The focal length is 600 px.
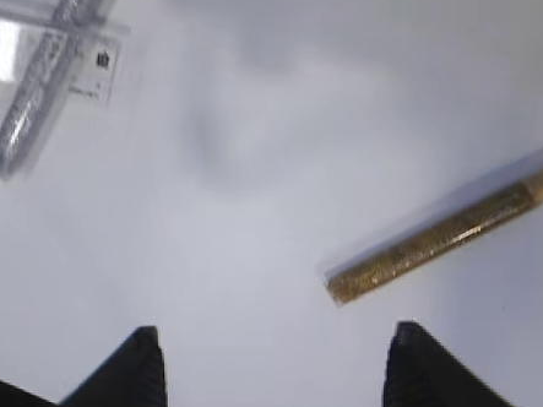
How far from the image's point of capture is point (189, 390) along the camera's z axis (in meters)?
0.301

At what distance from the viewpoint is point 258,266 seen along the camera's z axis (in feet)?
0.930

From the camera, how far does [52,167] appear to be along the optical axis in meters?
0.278

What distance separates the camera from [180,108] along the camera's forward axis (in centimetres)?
26.8

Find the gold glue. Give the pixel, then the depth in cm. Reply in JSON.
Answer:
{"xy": [465, 223], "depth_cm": 26.3}

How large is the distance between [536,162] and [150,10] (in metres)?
0.180

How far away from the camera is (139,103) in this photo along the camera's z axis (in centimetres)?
26.9

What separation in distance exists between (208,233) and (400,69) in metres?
0.113

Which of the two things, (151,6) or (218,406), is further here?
(218,406)

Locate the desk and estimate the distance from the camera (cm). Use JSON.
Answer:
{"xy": [286, 79], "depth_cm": 26.3}

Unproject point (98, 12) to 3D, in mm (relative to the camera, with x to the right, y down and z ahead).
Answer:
(-74, -82, 261)

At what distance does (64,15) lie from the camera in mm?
252

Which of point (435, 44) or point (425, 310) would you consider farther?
point (425, 310)

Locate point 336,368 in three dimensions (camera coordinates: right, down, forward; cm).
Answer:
(3.2, 8.1, 29.3)

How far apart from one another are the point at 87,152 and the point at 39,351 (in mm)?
105

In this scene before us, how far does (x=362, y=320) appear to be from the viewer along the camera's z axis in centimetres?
28.7

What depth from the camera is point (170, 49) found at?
263mm

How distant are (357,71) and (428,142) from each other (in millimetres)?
44
